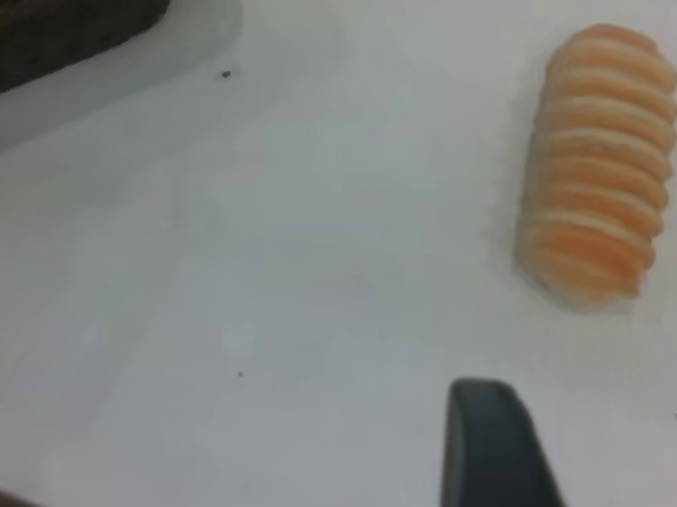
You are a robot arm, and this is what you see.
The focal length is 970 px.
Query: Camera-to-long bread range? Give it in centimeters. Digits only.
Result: 43.6
